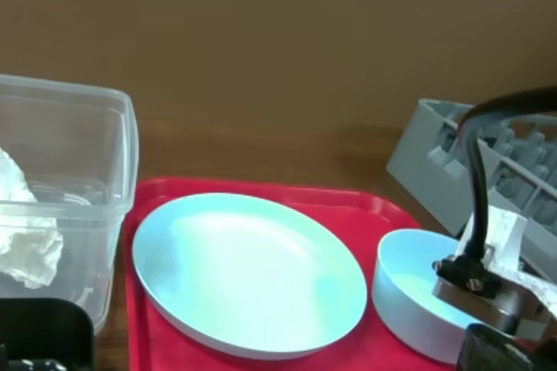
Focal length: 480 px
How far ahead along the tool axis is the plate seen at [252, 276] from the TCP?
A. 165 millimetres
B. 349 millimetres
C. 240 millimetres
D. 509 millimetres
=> C. 240 millimetres
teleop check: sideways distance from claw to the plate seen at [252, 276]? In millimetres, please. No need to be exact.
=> Right by 16 millimetres.
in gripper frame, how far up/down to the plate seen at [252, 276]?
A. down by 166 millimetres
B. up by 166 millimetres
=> A. down by 166 millimetres
